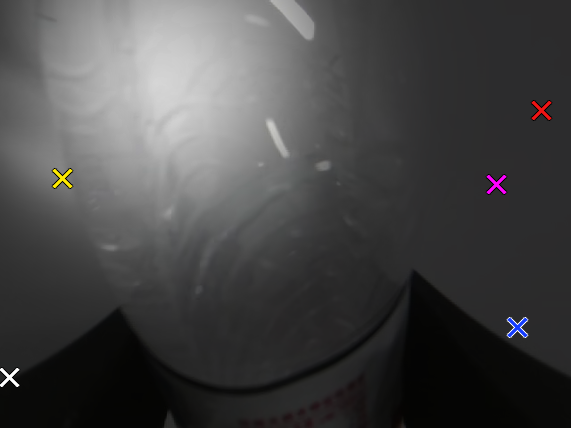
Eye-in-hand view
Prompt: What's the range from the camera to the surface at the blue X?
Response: The surface at the blue X sits about 29.0 centimetres away.

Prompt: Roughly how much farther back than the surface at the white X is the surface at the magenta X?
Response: Approximately 9.8 centimetres.

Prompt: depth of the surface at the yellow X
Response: I'd estimate 22.6 centimetres.

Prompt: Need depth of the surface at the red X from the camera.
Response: That's 30.2 centimetres.

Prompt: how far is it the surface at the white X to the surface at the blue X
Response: Around 29.5 centimetres, point to point.

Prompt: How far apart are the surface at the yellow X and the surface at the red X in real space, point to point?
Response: Somewhere around 30.3 centimetres.

